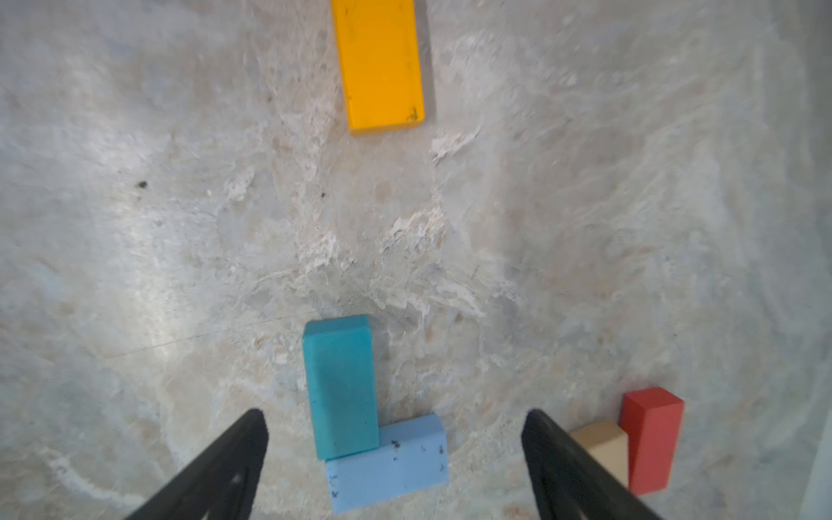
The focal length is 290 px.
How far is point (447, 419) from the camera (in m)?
0.156
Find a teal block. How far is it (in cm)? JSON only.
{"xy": [339, 386], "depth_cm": 12.4}
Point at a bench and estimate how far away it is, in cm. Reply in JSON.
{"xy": [180, 226], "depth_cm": 11.2}
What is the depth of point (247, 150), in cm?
11.1
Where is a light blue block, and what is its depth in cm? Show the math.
Position in the image: (391, 464)
Edge pixels: (327, 479), (447, 446)
Apparent size = sqrt((447 - 327)**2 + (479 - 446)**2) = 124 px
Actual size ~ 5.8 cm
Distance = focal length * actual size / apparent size = 290 * 5.8 / 124 = 13.6 cm
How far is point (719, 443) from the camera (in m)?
0.210
